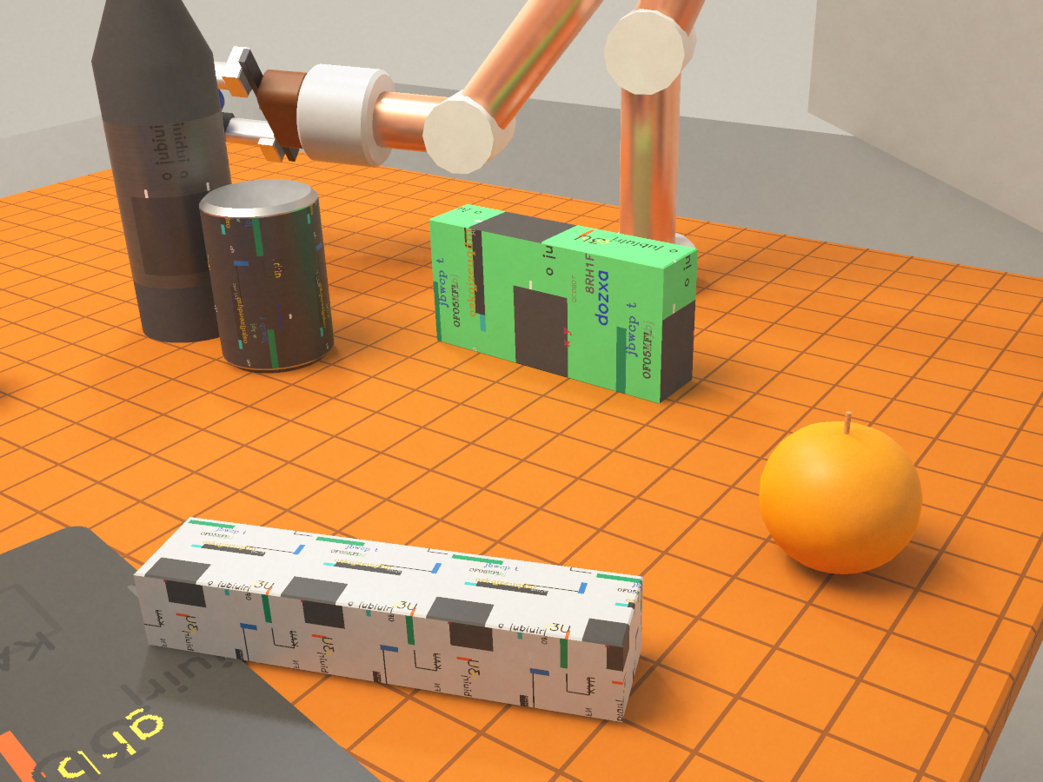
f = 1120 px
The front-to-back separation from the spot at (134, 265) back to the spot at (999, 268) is 245.4 cm.
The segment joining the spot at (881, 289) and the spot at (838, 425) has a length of 35.9 cm.
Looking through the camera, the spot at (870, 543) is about 47.6 cm away.
